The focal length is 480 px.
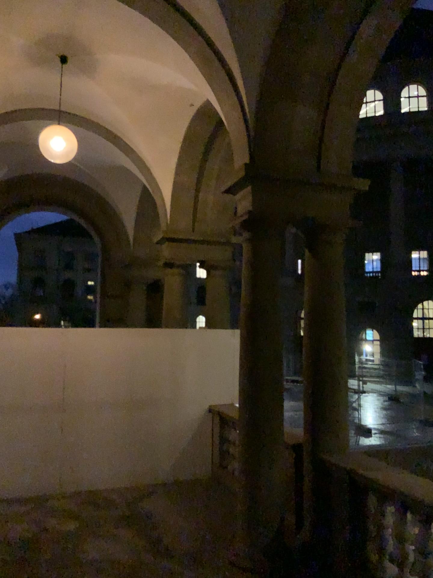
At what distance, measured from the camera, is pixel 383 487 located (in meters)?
3.55

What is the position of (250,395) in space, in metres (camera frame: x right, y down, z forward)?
(0.30, 0.97, 4.18)

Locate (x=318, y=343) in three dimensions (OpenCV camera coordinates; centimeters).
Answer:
(96, 57, 455)

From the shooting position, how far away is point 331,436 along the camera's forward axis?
4.34 metres

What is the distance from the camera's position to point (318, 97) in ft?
14.5

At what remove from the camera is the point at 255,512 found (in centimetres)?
408

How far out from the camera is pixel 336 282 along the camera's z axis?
4523 millimetres

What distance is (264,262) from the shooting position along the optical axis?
14.2ft

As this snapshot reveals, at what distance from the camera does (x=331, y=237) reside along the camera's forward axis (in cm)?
452

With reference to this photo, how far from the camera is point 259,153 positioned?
4312 mm

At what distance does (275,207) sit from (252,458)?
2.20m

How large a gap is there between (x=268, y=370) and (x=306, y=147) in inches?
82.4

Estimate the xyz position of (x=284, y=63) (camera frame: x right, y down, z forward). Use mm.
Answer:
(591, -1890, 4160)

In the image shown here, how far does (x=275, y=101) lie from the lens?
168 inches
